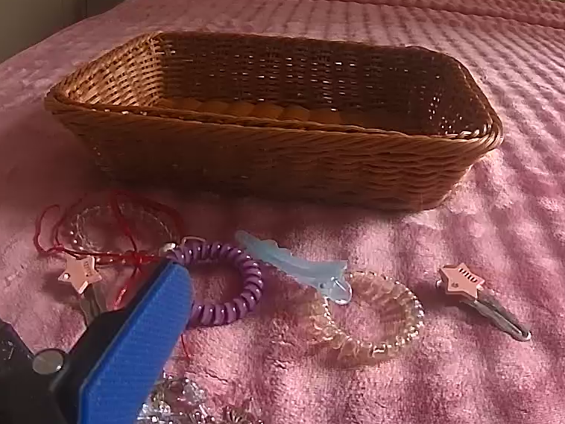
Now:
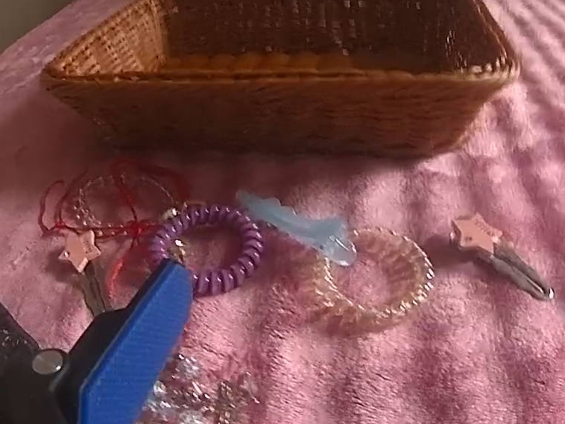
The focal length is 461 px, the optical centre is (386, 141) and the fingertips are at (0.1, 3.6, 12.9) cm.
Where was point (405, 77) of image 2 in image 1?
[400, 135]
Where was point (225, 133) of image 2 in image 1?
[224, 176]
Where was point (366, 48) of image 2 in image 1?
[354, 107]
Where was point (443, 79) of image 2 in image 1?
[436, 139]
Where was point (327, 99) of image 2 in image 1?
[328, 151]
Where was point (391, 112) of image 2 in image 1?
[386, 168]
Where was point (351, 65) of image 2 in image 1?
[343, 121]
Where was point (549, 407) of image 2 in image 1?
out of view
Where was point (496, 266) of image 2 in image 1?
[479, 310]
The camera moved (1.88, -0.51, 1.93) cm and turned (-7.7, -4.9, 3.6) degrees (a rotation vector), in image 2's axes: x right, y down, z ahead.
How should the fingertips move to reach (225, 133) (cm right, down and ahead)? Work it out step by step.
In image 1: (224, 176)
Lens distortion: small
Corrected for the turn = (224, 176) rotated by (7.7, 4.9, -3.6) degrees = (268, 122)
Shift in x = 268 - 225 = 43 px
Pixels from centre = 268 - 386 = -118 px
Depth = (focal length * move right - pixels from centre * move ahead) / shift = (461 * 1.88 - (-118) * 1.93) / 43 = (866.68 - (-227.74)) / 43 = 1094.42 / 43 = 25.5 cm
Right of the camera: about -9.3 cm
Down from the camera: about -0.4 cm
Offset = (right, down, depth) - fingertips = (-9.3, -0.4, 25.5) - (0.1, 3.6, 12.9) = (-9.4, -4.0, 12.6) cm
Between the fingers? no
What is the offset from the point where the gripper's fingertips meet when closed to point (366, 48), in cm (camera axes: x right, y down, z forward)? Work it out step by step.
In image 1: (354, 107)
Lens distortion: small
Corrected for the turn = (354, 107) rotated by (7.7, 4.9, -3.6) degrees = (389, 45)
Shift in x = 389 - 366 = 23 px
Pixels from centre = 389 - 386 = 3 px
Depth = (focal length * move right - pixels from centre * move ahead) / shift = (461 * 1.88 - 3 * 1.93) / 23 = (866.68 - 5.79) / 23 = 860.89 / 23 = 37.4 cm
Right of the camera = (x - centre x) * depth / focal length = (366 - 386) * 37.4 / 461 = -1.6 cm
Down from the camera = (y - centre y) * depth / focal length = (48 - 141) * 37.4 / 461 = -7.5 cm
Offset = (right, down, depth) - fingertips = (-1.6, -7.5, 37.4) - (0.1, 3.6, 12.9) = (-1.7, -11.1, 24.5) cm
Between the fingers? no
